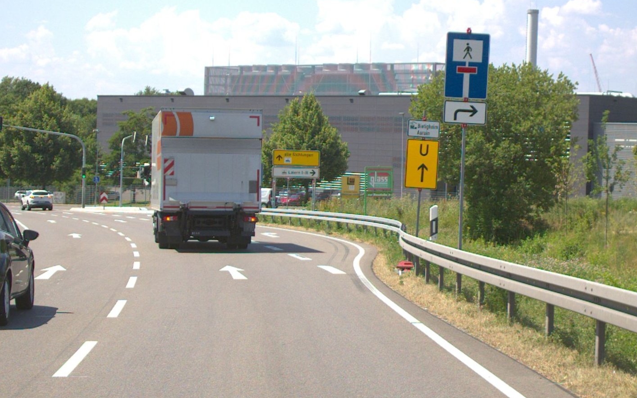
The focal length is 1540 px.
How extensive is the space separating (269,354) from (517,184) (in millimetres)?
49389

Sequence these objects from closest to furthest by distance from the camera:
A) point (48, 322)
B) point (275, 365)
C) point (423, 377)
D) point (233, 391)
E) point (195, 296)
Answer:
1. point (233, 391)
2. point (423, 377)
3. point (275, 365)
4. point (48, 322)
5. point (195, 296)

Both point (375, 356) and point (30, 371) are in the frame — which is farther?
point (375, 356)

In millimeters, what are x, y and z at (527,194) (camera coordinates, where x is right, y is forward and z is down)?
(8388, 62202, -187)

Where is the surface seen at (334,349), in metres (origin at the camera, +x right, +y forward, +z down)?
(0.15, 14.92, 1.44)

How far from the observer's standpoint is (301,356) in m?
14.2

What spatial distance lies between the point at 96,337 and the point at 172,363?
8.26 ft

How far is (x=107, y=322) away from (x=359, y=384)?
6.23 m

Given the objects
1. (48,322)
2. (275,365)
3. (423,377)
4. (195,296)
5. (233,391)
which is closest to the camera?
(233,391)

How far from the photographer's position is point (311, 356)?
560 inches

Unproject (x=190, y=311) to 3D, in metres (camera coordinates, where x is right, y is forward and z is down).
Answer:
(-1.60, 19.39, 1.41)

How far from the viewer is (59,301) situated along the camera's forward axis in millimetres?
21260

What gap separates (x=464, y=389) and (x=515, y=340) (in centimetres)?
361

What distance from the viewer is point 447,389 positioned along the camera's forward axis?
1198cm

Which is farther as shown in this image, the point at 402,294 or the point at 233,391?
the point at 402,294

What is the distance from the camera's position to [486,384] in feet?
40.5

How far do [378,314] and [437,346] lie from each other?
377 centimetres

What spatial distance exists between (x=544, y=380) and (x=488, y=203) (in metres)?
53.1

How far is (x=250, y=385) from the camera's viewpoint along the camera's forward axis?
12.2m

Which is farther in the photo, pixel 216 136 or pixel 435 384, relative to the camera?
pixel 216 136

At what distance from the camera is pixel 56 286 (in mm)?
24245

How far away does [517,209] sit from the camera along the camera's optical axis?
63.6 meters

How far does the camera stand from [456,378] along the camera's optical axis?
12.7 meters
